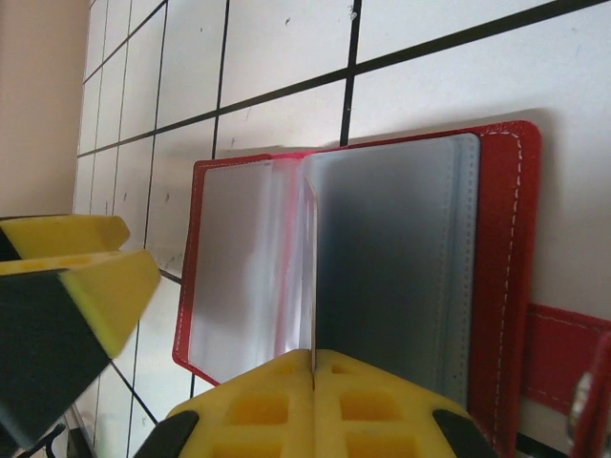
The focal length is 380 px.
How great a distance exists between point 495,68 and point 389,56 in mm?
37

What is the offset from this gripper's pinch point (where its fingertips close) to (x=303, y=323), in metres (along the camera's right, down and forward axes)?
(-0.003, -0.002, 0.043)

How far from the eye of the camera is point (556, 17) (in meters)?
0.085

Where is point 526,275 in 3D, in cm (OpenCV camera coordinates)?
(5.0, 1.0, 8.5)

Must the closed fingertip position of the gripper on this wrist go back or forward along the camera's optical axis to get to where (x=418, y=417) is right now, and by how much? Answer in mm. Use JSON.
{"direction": "back", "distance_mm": 32}

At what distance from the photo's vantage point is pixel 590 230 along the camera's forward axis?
0.078 m

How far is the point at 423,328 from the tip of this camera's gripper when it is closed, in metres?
0.031

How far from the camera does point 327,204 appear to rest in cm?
12.6

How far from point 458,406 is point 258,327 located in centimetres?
10.0

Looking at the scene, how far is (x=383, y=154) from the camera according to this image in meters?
0.110

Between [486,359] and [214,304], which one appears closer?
[486,359]

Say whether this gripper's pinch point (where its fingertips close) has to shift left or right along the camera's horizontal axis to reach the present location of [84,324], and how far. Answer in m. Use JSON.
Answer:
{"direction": "left", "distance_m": 0.073}

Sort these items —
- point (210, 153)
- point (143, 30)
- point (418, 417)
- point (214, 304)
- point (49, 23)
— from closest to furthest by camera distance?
point (418, 417) → point (214, 304) → point (210, 153) → point (143, 30) → point (49, 23)

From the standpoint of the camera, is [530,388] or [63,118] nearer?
[530,388]

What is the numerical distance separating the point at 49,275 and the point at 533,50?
5.74 inches

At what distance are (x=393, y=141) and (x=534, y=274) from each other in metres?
0.054

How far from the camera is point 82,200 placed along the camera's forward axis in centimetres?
47.5

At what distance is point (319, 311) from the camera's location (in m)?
0.127

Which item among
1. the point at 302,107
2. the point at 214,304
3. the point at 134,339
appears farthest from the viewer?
the point at 134,339

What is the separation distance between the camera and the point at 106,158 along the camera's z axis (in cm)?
39.3

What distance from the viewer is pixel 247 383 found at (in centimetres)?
7.4

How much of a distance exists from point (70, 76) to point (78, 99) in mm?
42

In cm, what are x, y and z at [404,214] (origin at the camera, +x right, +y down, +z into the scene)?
(2.7, -0.5, 10.4)

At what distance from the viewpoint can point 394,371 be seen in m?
0.105

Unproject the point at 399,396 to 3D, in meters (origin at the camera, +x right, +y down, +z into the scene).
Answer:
(0.017, 0.029, 0.068)

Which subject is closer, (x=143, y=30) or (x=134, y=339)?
(x=134, y=339)

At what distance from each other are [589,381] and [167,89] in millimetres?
282
